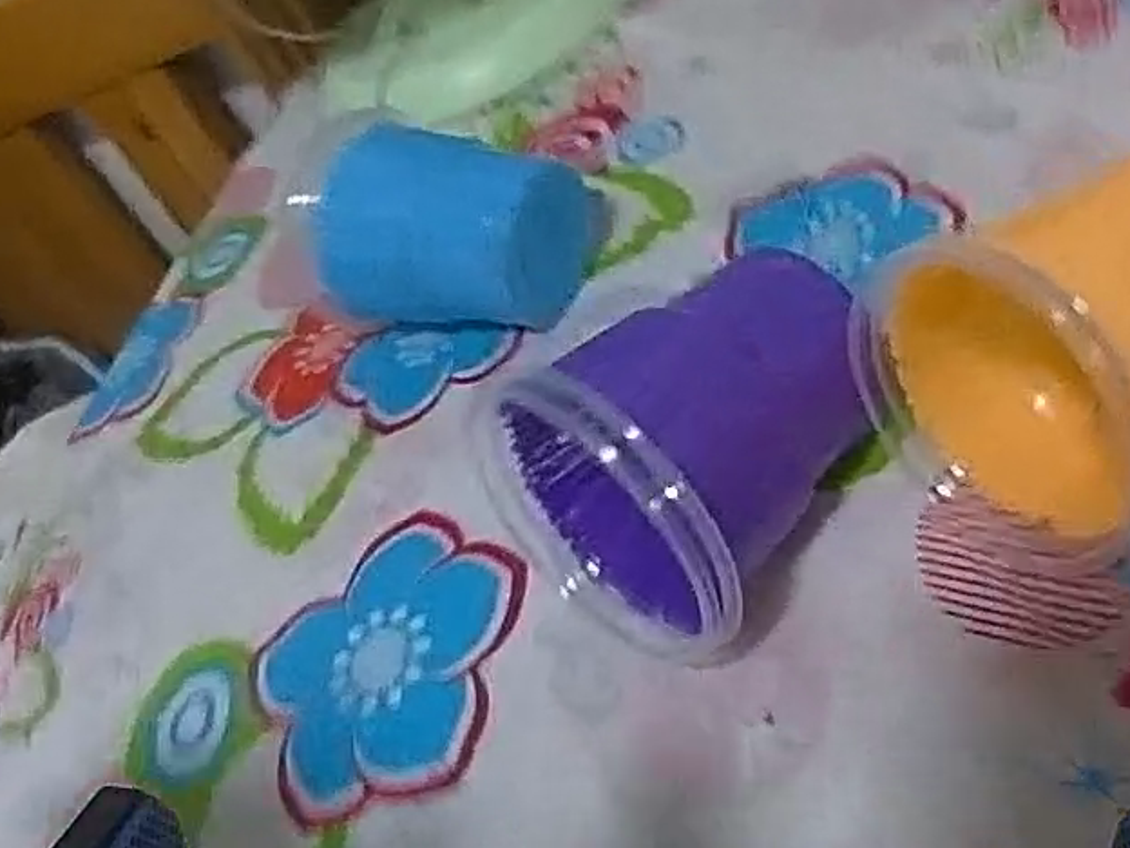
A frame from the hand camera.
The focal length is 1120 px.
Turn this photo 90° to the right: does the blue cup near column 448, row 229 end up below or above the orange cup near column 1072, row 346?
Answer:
above
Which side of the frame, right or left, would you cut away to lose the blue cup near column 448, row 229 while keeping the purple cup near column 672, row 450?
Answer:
left
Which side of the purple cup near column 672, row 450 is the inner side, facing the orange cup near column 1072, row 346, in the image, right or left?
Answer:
right
